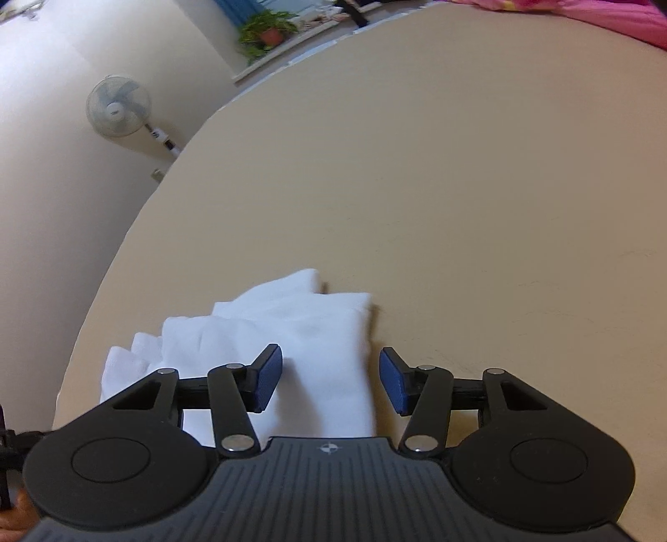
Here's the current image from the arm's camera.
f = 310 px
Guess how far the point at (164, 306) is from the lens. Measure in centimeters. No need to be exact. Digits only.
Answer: 34
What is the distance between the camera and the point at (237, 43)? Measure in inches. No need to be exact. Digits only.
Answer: 61
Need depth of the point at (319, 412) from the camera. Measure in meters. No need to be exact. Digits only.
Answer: 0.13
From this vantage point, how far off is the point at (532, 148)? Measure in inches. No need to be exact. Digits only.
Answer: 8
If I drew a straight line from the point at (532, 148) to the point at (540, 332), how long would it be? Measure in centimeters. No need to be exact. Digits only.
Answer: 16
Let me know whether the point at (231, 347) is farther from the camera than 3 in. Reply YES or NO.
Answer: YES.
